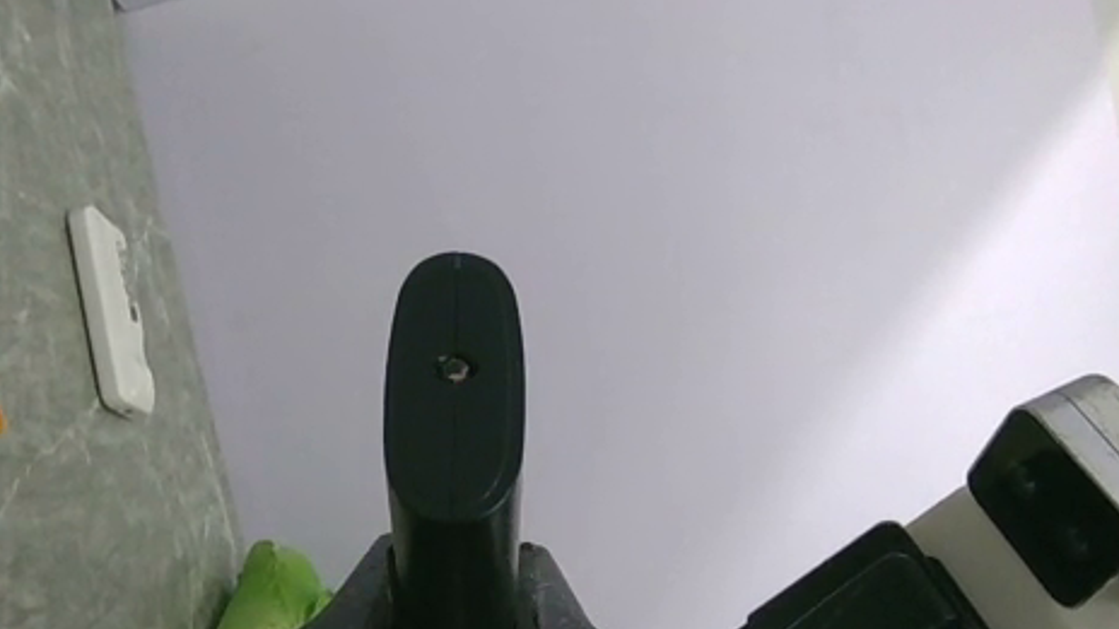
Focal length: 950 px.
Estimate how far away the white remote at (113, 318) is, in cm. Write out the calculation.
Real size ≈ 13.6 cm
Edges: (92, 206), (131, 414)
Size in the image = √((131 - 92)² + (414 - 206)²) = 212 px
Depth = focal length · real size / size in the image = 950 · 13.6 / 212 = 60.9 cm
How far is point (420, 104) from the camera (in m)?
0.85
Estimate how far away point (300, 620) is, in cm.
63.5
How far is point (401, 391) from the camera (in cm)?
9.6
